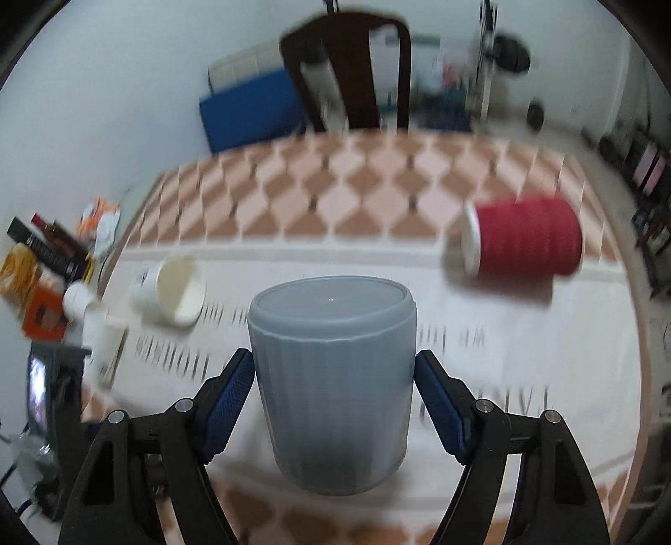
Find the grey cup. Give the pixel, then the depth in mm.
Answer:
(334,377), 82 mm

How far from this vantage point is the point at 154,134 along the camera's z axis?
64.3 centimetres

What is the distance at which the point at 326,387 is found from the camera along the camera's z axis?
0.082m

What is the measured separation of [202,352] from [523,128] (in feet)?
7.628

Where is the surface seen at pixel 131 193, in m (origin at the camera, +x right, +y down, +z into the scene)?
(-0.428, -0.194, 0.400)

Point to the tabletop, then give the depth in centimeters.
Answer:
(545, 336), 14.9 centimeters

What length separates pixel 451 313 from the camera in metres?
0.177

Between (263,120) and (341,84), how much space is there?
377 mm

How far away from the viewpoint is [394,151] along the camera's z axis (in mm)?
273

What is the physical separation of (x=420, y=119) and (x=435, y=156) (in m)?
1.295

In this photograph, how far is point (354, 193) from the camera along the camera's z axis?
0.820 ft

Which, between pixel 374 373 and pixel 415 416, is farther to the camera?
pixel 415 416

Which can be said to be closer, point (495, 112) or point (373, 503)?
point (373, 503)

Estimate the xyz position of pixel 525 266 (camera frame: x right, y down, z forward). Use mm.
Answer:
(132, -13, 143)

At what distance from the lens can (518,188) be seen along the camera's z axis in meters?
0.216

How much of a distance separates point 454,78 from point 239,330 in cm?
172.7

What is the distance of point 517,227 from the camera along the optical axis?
0.134 metres

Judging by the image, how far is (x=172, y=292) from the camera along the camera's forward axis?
22.6 centimetres

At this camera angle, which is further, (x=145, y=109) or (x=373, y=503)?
(x=145, y=109)
